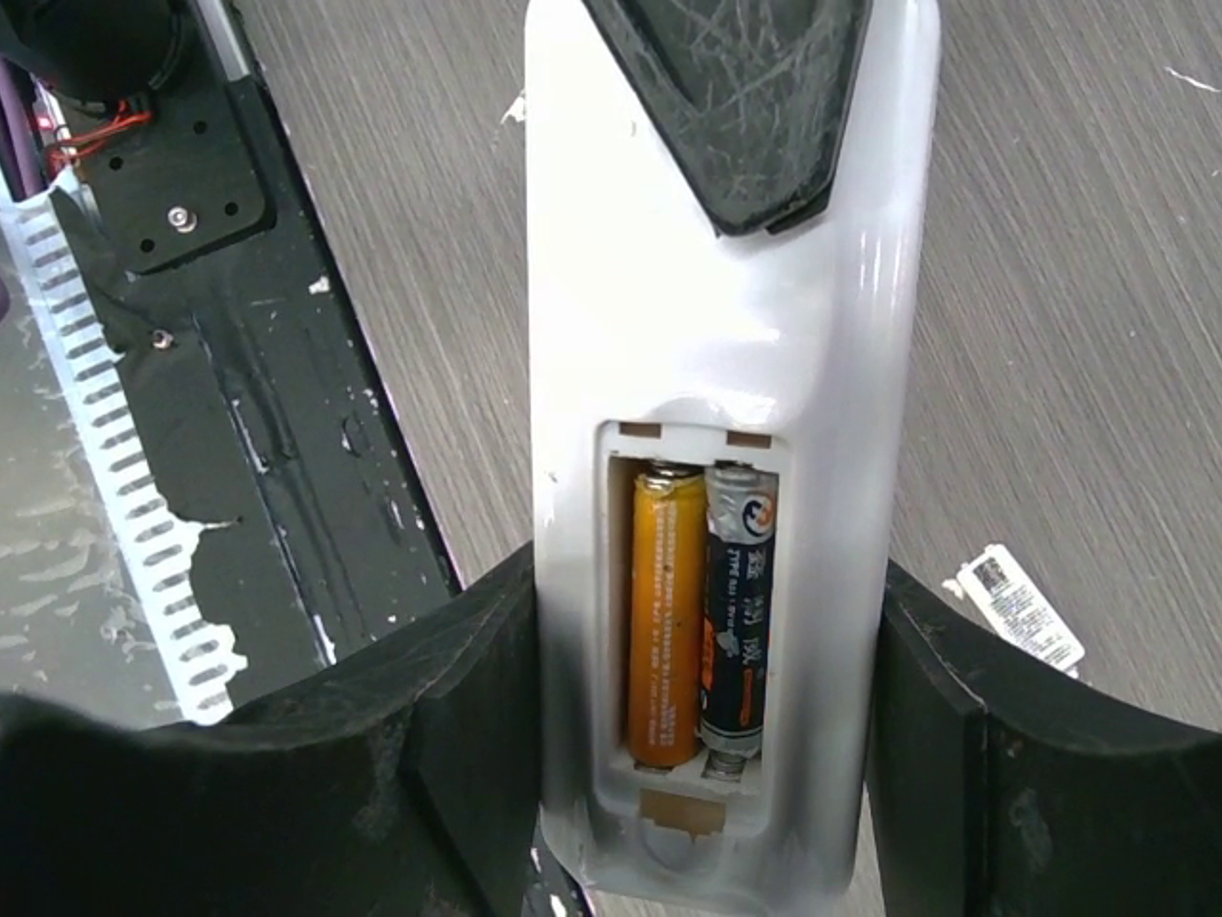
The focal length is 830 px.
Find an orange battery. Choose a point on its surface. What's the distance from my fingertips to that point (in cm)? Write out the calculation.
Where the fingertips would meet: at (705, 555), depth ≈ 14.9 cm
Orange battery: at (669, 488), depth ≈ 10.7 cm
Ahead = object depth − fingertip depth = 10.7 − 14.9 = -4.2 cm
Right of the fingertips ≈ -0.4 cm
Down from the fingertips ≈ -1.3 cm
Distance = √(ahead² + right² + down²) = √((-4.2)² + (-0.4)² + (-1.3)²) = 4.4 cm
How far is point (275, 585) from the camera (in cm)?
35.0
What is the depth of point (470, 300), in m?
0.36
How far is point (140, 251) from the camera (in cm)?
35.9
